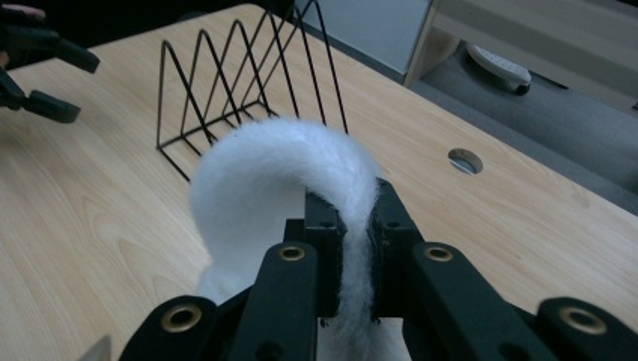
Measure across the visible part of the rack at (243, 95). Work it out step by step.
Physical span ≈ 29.7 cm
Opposite edges: (158, 115), (333, 64)
Span in the image = √((333 - 158)² + (115 - 64)²) = 182 px
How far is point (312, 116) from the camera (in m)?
0.475
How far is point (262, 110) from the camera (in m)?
0.469
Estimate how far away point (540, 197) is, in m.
0.423
